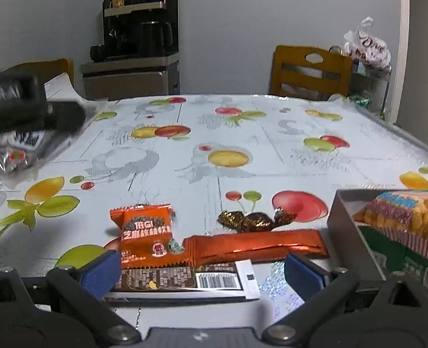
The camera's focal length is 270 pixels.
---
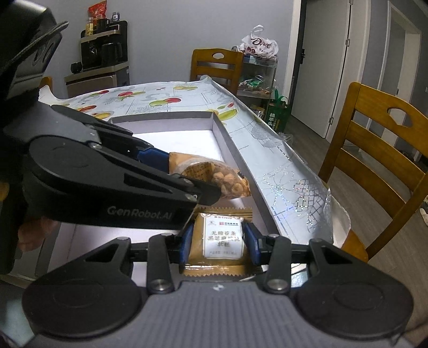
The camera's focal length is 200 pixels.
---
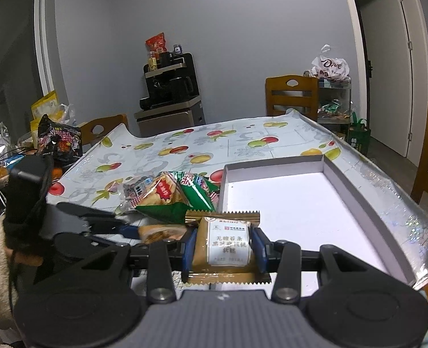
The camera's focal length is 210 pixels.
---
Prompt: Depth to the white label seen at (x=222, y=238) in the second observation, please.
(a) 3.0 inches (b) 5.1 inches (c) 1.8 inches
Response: (b)

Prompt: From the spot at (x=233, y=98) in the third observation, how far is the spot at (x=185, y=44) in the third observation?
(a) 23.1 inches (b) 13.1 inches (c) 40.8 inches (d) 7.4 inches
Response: (a)

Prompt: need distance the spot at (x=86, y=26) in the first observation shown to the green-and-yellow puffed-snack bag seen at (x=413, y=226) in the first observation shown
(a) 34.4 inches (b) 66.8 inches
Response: (b)

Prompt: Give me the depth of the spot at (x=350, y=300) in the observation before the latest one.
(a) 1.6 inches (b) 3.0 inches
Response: (a)

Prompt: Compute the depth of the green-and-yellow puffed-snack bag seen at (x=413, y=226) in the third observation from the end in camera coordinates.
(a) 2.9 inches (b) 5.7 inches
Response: (b)

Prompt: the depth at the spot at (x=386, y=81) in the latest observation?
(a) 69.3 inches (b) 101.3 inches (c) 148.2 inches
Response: (a)

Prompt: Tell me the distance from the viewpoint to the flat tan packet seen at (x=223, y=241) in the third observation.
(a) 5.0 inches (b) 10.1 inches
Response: (a)

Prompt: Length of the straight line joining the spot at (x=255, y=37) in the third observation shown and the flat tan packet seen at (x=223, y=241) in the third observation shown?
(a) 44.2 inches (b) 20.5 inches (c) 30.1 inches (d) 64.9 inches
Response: (d)

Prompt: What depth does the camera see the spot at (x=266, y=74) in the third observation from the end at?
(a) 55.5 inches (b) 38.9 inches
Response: (a)

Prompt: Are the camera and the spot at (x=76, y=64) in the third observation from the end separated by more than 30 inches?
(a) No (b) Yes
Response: (b)

